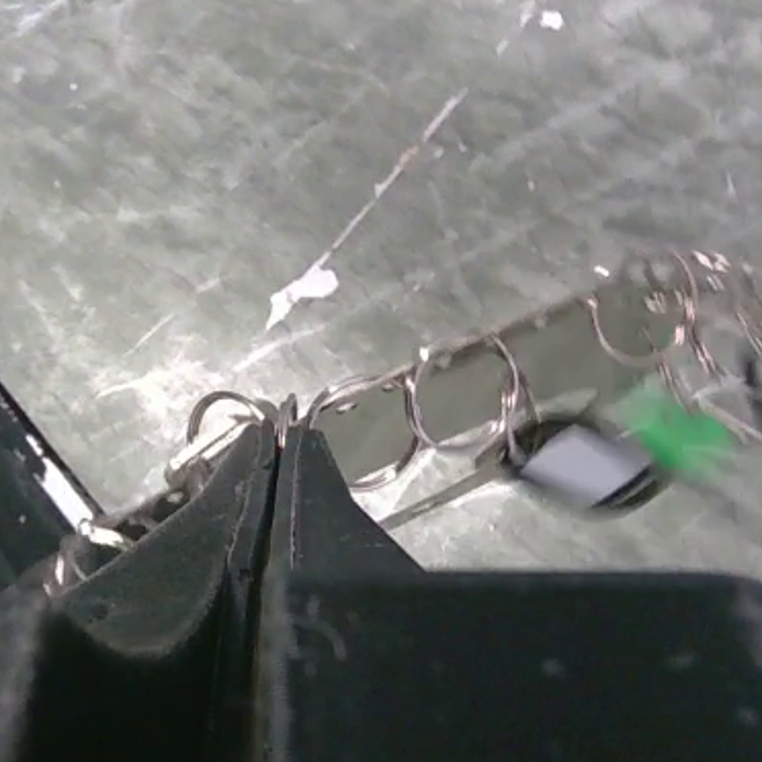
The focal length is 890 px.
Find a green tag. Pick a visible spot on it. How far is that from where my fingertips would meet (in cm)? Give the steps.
Where the fingertips would meet: pixel (286, 446), depth ~ 14.9 cm
Green tag: pixel (683, 435), depth ~ 28.1 cm
Forward = object depth - fingertip depth = 28.1 - 14.9 = 13.2 cm
Right of the fingertips ~ 12.0 cm
Down from the fingertips ~ 1.3 cm
Distance = sqrt(forward**2 + right**2 + down**2) = sqrt(13.2**2 + 12.0**2 + 1.3**2) = 17.9 cm
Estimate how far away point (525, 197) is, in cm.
31.0
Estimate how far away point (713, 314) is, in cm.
27.9
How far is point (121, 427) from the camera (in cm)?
36.2
